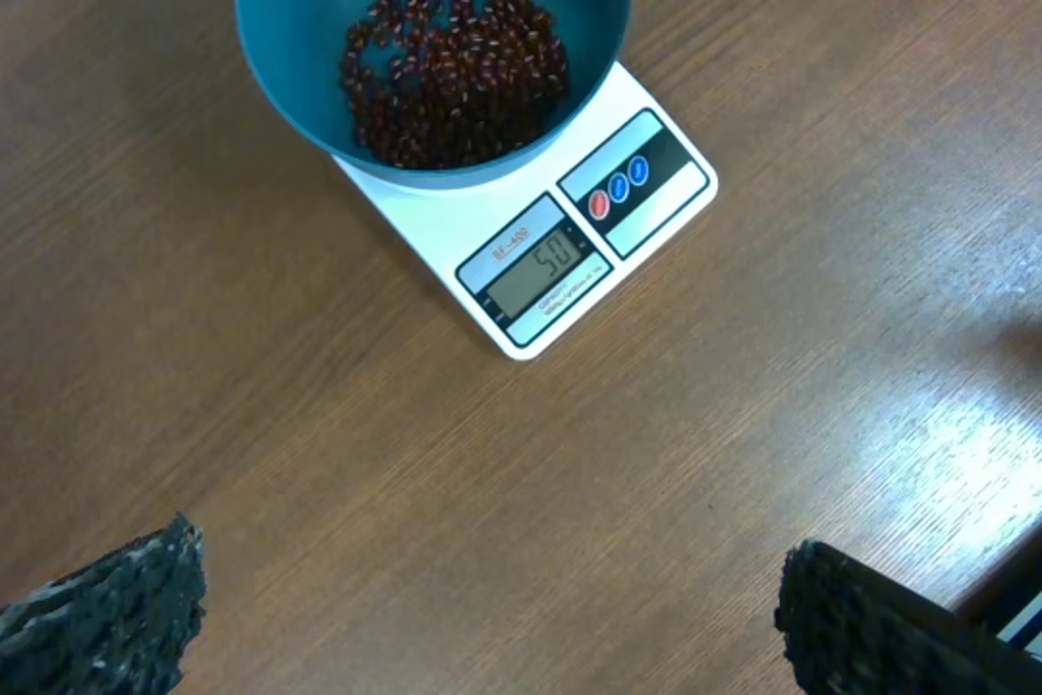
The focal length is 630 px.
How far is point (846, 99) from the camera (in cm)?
36.4
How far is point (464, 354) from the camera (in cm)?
34.9
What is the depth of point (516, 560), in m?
0.335
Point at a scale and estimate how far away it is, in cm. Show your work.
Pixel: (533, 240)
Opposite edges: (428, 265), (638, 82)
Apparent size = sqrt((638 - 428)^2 + (265 - 82)^2) = 279 px
True size: about 15.3 cm
Depth = focal length * true size / apparent size = 630 * 15.3 / 279 = 34.5 cm
